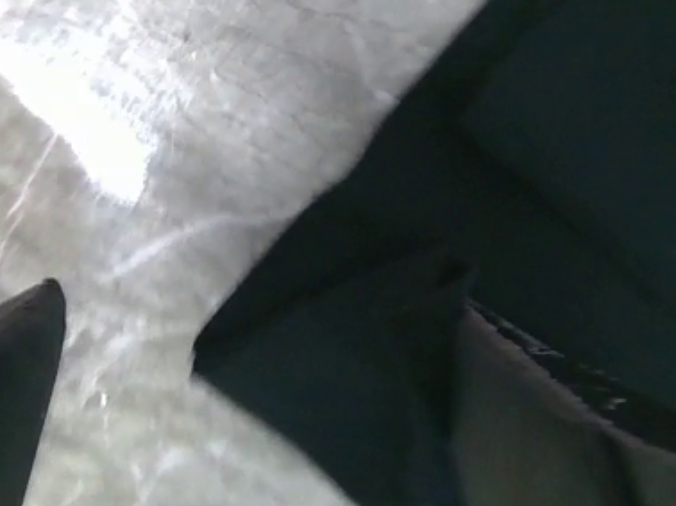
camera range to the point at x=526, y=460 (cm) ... 10.0
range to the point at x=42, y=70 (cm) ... 18.8
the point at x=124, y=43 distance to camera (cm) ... 18.7
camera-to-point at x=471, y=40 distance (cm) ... 19.2
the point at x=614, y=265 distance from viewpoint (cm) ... 22.1
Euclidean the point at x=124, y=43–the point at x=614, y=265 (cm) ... 15.9
